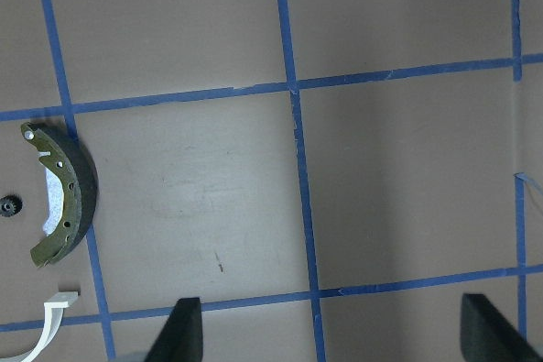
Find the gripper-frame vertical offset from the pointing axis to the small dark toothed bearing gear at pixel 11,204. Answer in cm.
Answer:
3.3 cm down
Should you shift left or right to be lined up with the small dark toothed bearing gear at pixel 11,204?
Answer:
left
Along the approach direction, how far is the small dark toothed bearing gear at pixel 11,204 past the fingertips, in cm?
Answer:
29.1 cm
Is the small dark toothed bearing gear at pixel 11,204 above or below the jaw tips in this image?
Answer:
above
